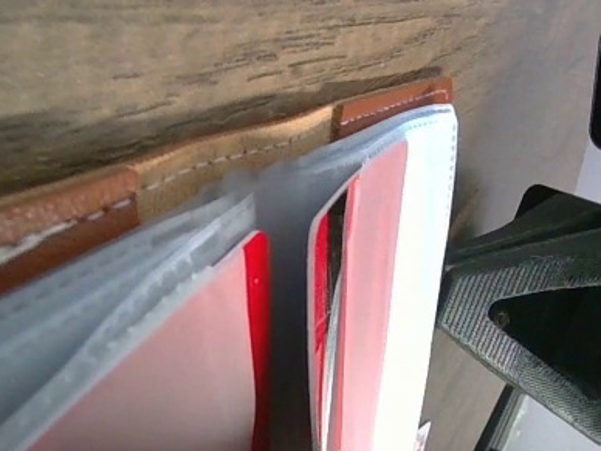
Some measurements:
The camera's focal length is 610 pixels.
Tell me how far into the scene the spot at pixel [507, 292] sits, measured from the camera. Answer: Maybe 15.2 centimeters.
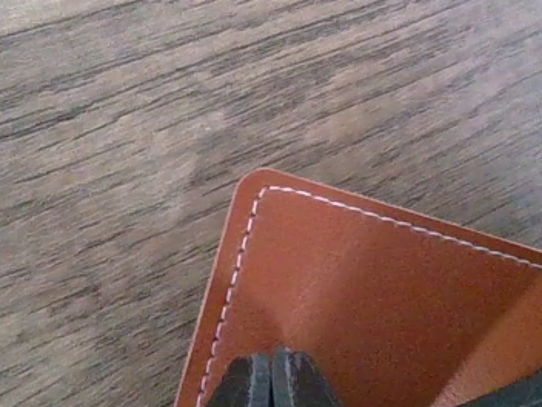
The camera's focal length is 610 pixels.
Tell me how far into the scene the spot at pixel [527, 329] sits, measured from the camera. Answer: Maybe 10.5 centimeters.
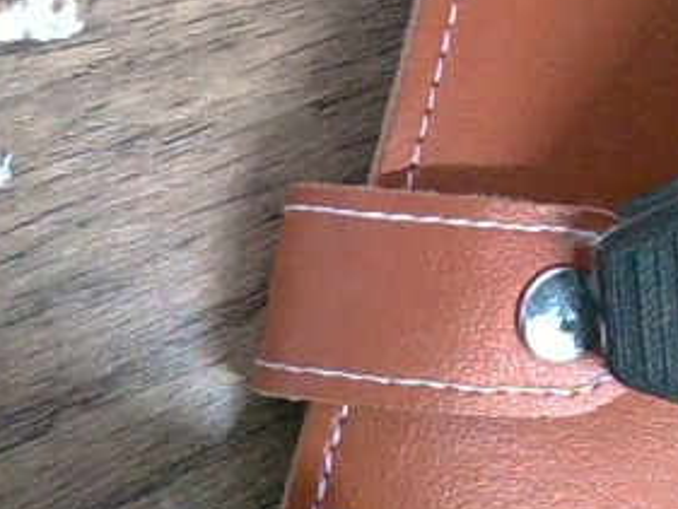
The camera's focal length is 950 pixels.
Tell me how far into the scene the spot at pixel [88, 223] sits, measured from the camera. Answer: Maybe 9.3 centimeters.
